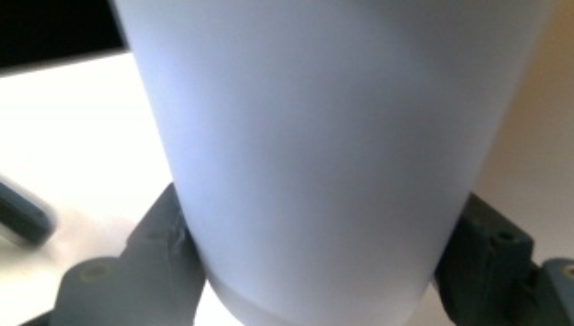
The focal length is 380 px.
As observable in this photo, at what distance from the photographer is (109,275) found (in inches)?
2.50

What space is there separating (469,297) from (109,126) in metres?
0.343

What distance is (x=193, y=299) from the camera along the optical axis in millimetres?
81

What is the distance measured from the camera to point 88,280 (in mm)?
62

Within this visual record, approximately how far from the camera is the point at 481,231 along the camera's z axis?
75 millimetres

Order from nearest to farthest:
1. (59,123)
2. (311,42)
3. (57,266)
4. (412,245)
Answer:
(311,42)
(412,245)
(57,266)
(59,123)

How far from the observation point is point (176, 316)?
74 mm

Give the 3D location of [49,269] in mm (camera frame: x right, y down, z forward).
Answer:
(-127, 57, 192)

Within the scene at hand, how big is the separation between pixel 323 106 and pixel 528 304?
0.057 metres

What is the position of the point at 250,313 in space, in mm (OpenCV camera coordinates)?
(-8, 31, 76)

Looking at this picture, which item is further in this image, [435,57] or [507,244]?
[507,244]

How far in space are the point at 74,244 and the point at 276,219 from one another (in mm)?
196

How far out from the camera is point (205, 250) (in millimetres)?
76

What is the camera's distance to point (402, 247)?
6.6 centimetres

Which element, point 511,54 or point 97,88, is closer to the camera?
point 511,54

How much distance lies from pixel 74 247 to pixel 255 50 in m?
0.208

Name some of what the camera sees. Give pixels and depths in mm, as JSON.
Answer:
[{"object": "cup", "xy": [318, 128], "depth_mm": 49}]

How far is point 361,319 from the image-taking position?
0.075 metres
